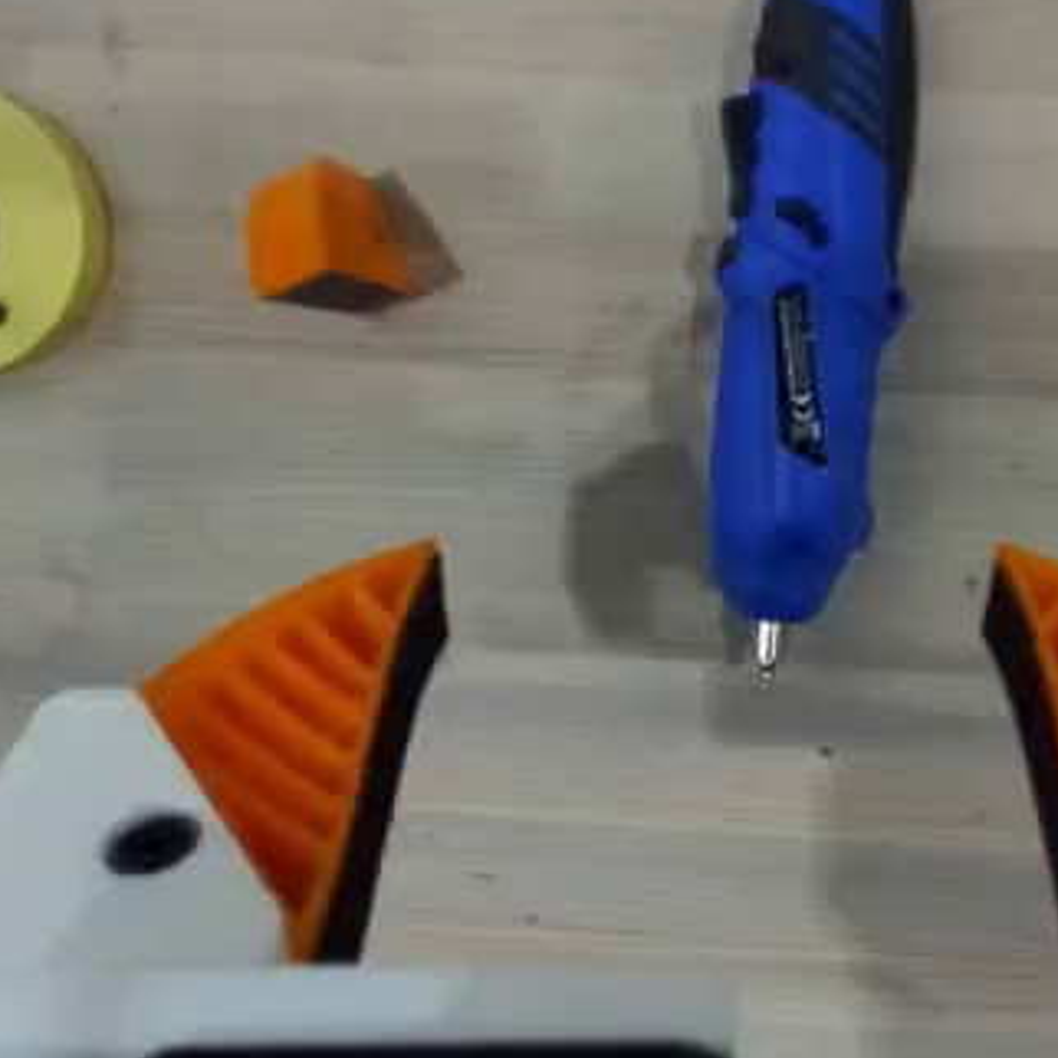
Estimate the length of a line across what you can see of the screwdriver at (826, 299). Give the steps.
Actual size ≈ 5.2 cm
Opposite edges: (722, 297), (902, 302)
Size in the image = √((902 - 722)² + (302 - 297)²) = 180 px
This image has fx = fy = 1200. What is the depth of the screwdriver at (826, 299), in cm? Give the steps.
Depth = focal length · actual size / size in the image = 1200 · 5.2 / 180 = 34.7 cm
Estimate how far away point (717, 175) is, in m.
0.369
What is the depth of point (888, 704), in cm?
38.6
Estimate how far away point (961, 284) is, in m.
0.371
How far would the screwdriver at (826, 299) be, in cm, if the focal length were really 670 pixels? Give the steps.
Depth = focal length · actual size / size in the image = 670 · 5.2 / 180 = 19.4 cm
